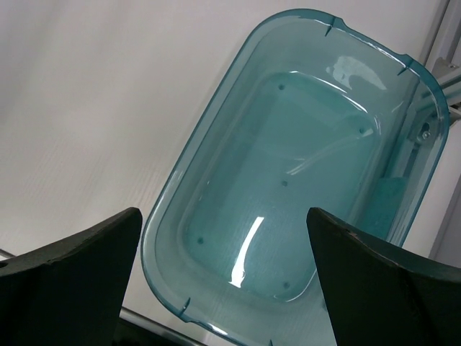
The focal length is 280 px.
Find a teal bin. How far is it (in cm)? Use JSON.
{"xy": [320, 118], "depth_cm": 39.2}
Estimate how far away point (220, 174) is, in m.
0.38
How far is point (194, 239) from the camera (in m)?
0.37
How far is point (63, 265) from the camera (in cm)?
7.9
